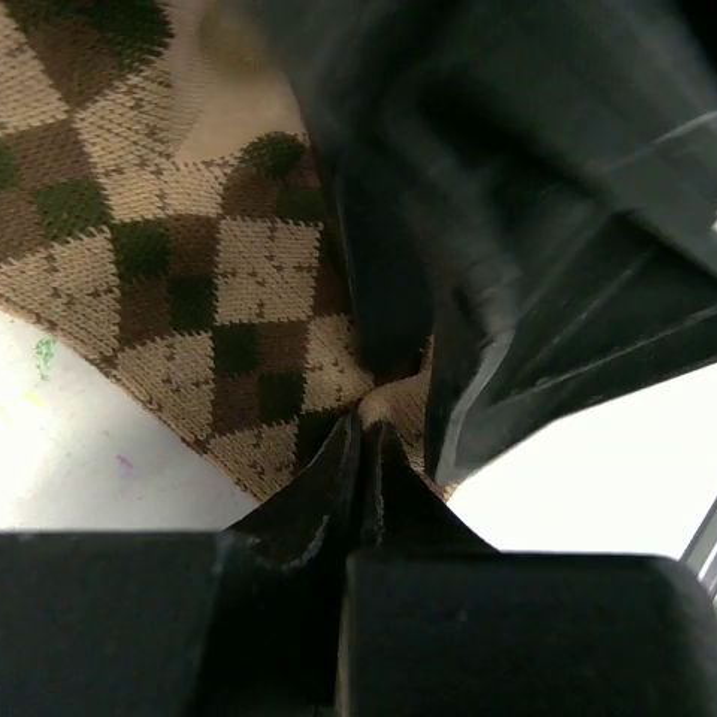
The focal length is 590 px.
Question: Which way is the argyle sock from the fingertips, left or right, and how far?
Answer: Left: 5 cm.

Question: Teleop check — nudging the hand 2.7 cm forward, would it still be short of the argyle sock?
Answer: No.

